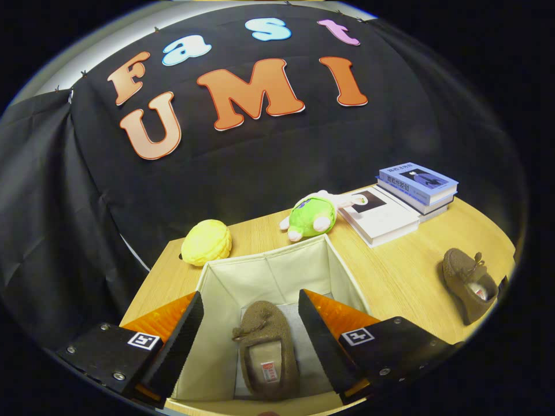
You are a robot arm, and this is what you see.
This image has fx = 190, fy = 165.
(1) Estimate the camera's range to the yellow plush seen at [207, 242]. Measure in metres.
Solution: It's roughly 0.497 metres from the lens.
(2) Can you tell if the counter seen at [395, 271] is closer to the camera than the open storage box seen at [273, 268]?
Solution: No
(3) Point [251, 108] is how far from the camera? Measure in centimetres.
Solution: I'd estimate 61.9 centimetres.
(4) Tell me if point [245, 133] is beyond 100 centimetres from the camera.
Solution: No
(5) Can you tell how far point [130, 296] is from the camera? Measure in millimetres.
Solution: Depth: 687 millimetres.
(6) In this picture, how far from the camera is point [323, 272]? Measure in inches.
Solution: 11.2 inches from the camera.
